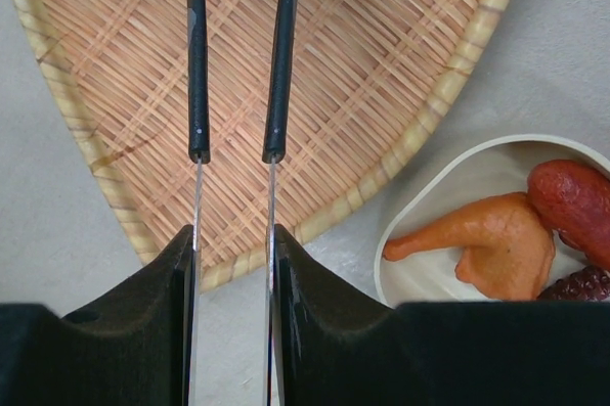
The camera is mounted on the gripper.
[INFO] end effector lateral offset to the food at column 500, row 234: Right 113 millimeters.
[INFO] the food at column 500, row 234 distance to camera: 188 millimeters.
